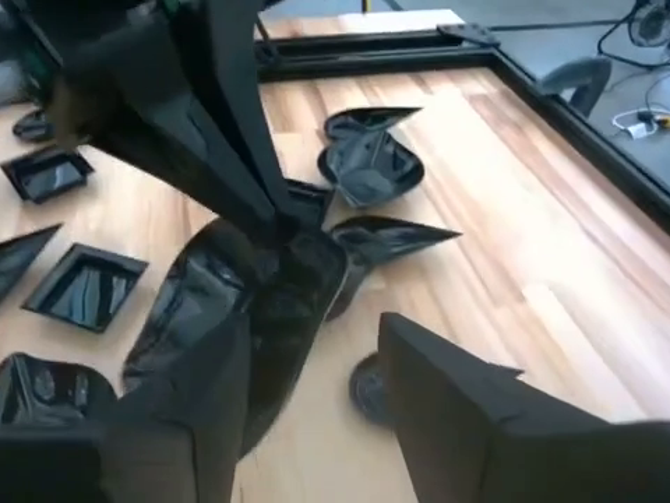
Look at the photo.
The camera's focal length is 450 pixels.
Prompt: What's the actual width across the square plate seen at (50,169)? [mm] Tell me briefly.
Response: The square plate seen at (50,169) has a width of 61 mm.

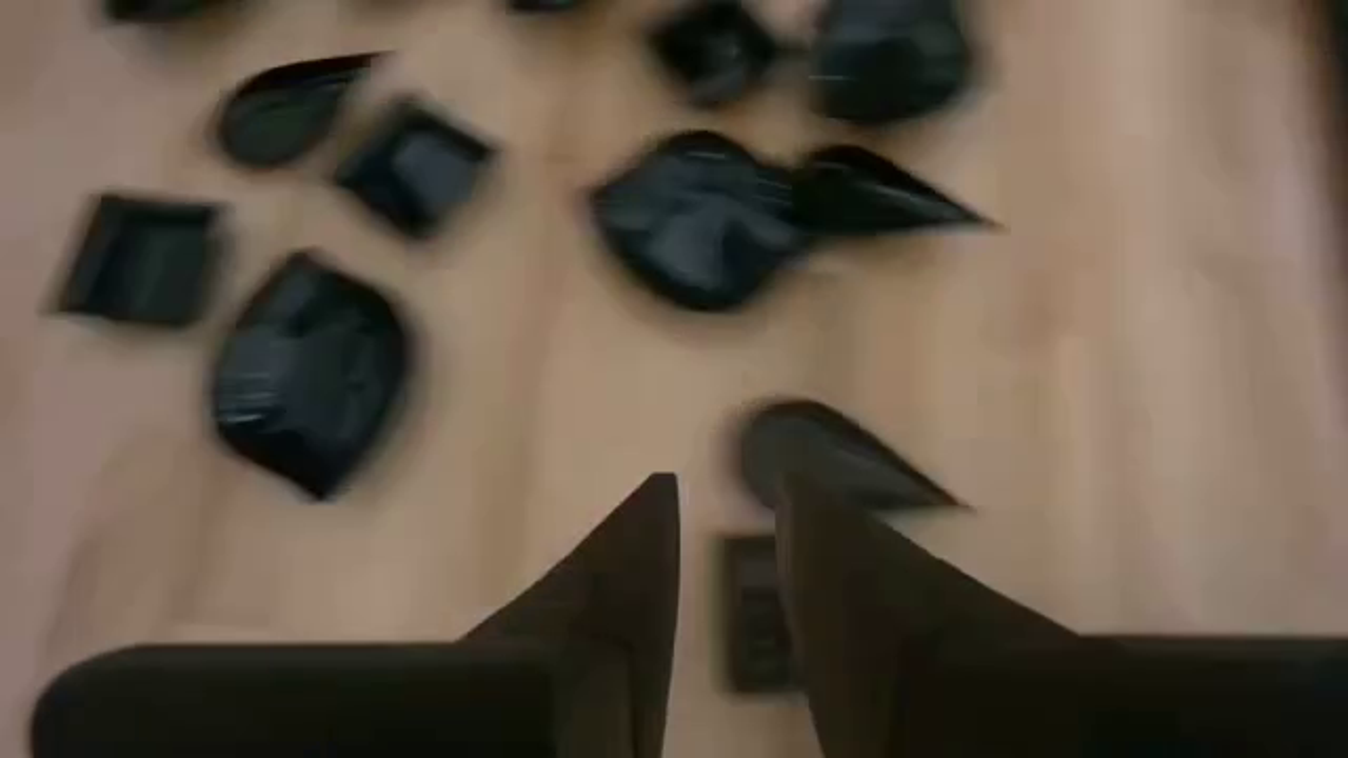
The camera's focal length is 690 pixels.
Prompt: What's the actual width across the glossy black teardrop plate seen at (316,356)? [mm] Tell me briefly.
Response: The glossy black teardrop plate seen at (316,356) has a width of 76 mm.

